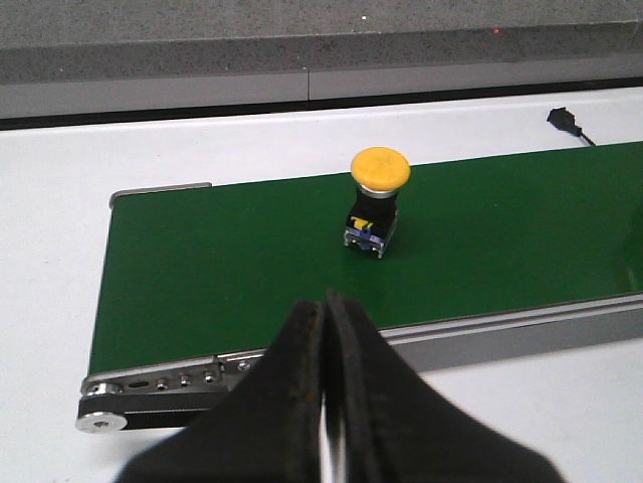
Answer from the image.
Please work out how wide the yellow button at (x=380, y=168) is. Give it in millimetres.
36 millimetres.
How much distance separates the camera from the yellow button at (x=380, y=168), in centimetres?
30.6 centimetres.
